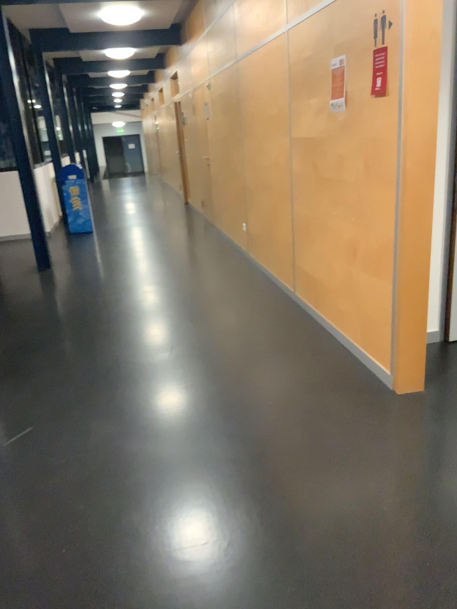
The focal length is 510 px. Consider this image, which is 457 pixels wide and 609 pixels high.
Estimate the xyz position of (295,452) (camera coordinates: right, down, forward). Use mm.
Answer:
(307, 701, 2311)

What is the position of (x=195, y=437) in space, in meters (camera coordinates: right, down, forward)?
(-0.16, 0.68, 2.49)

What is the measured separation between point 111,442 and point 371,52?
2291 mm

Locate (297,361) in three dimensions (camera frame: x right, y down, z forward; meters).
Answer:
(0.44, 0.40, 3.22)

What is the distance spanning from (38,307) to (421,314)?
3.44m

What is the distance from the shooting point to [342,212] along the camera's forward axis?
308cm

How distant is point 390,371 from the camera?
9.11 ft

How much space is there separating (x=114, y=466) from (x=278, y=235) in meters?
2.65

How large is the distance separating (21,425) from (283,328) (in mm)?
1908

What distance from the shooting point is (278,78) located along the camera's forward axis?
389 centimetres

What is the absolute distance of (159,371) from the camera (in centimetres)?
323

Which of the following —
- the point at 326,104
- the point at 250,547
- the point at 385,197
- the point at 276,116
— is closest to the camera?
the point at 250,547

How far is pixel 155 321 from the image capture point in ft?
13.5

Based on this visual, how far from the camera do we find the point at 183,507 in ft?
6.64

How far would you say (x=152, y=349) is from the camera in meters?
3.57

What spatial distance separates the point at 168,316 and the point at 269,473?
2.19m

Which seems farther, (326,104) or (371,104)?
(326,104)

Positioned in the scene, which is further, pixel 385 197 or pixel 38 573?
pixel 385 197

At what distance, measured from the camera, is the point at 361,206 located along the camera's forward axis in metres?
2.82

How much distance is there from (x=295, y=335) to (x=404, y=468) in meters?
1.57

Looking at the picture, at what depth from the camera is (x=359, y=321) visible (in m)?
3.06

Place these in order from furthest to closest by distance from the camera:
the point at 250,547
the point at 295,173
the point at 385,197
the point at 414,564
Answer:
the point at 295,173 > the point at 385,197 > the point at 250,547 > the point at 414,564

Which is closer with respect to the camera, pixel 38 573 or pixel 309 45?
pixel 38 573
